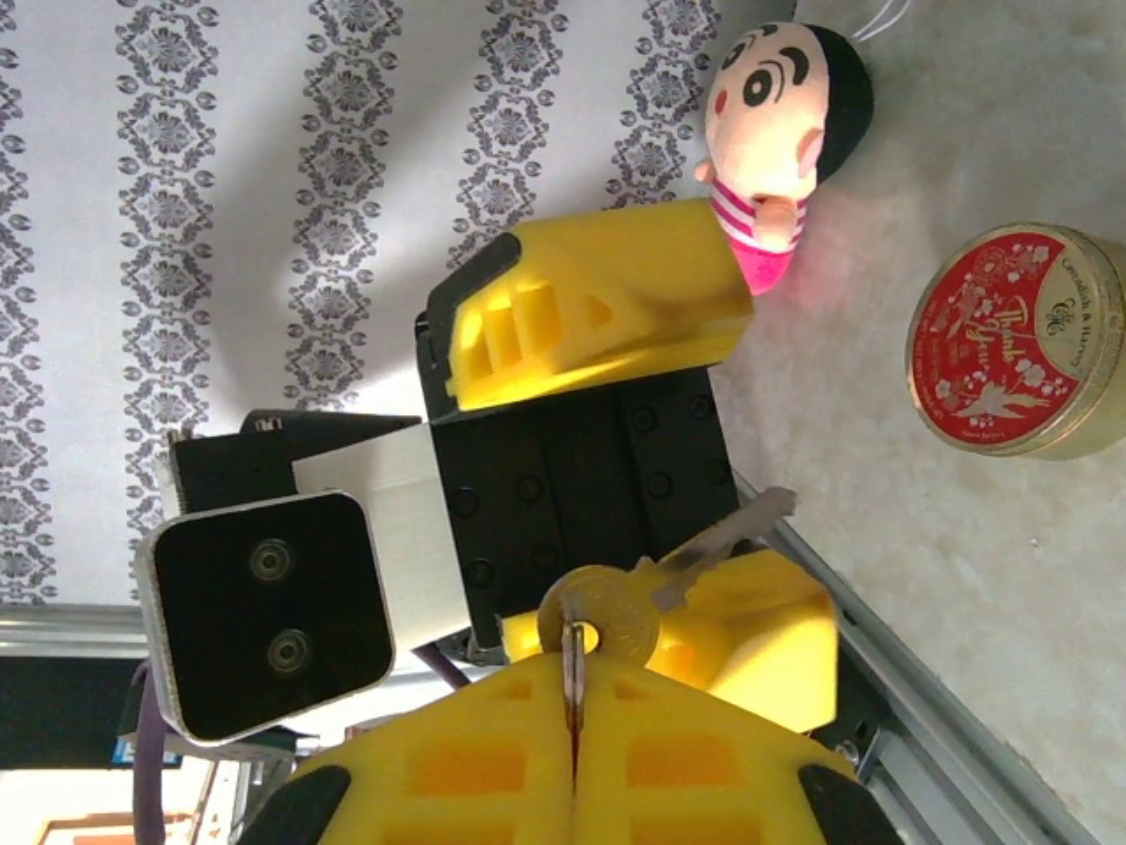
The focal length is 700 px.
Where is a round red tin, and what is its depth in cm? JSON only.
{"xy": [1012, 344], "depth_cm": 28.4}
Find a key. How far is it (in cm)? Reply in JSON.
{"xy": [602, 617], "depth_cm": 10.3}
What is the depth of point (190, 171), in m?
0.568
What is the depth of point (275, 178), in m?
0.583
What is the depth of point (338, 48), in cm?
55.5
